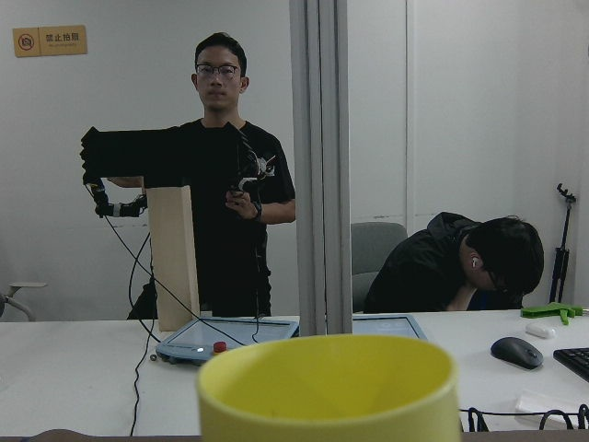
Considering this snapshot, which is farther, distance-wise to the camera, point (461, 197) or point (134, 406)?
point (461, 197)

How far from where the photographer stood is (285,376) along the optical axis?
0.14 m

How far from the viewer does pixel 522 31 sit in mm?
2360

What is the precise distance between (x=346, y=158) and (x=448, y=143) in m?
2.18

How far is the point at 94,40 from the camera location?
2.37m

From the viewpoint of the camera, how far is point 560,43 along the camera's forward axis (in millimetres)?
2359

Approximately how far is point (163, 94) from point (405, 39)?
54.69 inches

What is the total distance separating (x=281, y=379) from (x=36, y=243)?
274.0 cm

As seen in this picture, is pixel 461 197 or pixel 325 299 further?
pixel 461 197

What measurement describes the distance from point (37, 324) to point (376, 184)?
1.83 m

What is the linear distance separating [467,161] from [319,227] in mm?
2234

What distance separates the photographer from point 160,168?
1117mm

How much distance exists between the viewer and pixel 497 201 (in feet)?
8.18

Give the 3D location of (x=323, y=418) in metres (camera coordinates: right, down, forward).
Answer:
(0.010, 0.066, 0.144)

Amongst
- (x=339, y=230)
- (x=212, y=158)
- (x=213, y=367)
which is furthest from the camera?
(x=212, y=158)

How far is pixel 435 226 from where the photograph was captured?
4.918 ft

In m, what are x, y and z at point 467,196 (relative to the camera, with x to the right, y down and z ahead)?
(1.002, -0.157, 2.495)

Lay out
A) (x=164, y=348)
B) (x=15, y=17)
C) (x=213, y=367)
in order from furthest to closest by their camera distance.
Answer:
1. (x=15, y=17)
2. (x=164, y=348)
3. (x=213, y=367)

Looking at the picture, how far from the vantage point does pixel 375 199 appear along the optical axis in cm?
251.7

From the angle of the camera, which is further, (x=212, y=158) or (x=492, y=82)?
(x=492, y=82)

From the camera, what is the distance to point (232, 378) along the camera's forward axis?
0.434 ft

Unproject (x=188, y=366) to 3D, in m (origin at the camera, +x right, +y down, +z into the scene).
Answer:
(-0.243, 0.324, 0.974)

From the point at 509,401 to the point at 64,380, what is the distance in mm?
907
